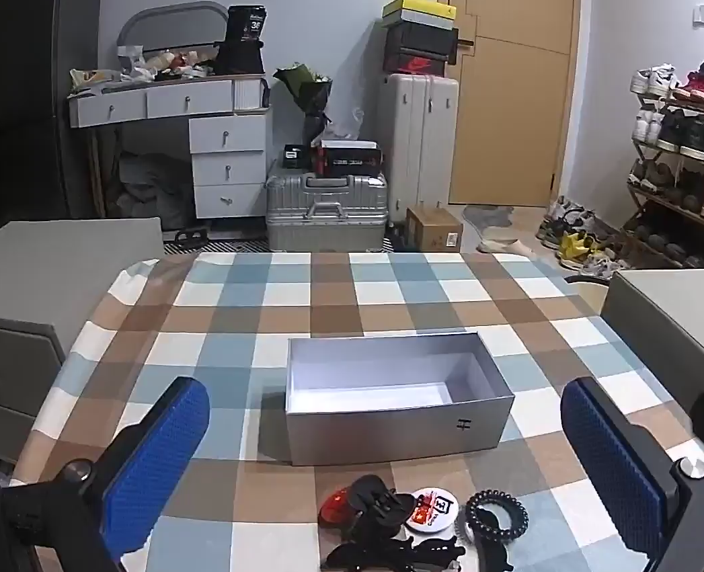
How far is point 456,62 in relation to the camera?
198.0 centimetres

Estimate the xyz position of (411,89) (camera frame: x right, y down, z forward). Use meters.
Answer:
(0.236, -0.811, 1.567)

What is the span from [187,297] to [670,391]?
26.33 inches

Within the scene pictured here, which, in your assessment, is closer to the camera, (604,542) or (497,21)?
(604,542)

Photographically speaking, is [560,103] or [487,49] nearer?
[487,49]

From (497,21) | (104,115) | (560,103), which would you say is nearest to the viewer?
(104,115)

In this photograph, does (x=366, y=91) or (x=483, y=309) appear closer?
(x=483, y=309)

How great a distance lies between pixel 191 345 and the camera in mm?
459

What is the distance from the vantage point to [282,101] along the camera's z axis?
193.6cm

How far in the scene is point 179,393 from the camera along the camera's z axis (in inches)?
3.89

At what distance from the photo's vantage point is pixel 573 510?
10.47 inches

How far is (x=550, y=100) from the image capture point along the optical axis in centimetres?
210.4

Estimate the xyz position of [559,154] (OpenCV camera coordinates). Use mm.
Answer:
(1290, -821, 2269)

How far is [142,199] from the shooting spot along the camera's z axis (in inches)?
71.60

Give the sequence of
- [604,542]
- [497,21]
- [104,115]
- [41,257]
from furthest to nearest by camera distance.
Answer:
[497,21] > [104,115] > [41,257] > [604,542]

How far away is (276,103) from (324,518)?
202.5 centimetres

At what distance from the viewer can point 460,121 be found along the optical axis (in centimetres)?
215.0

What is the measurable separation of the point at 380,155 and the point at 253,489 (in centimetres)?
140.4

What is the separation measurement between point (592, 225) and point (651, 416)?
73.39 inches

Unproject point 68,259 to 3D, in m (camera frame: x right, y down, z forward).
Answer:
(-0.448, -0.036, 0.539)

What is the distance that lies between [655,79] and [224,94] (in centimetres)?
179.0

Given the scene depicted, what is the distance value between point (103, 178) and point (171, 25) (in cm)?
85.7

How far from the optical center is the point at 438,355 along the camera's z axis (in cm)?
39.8
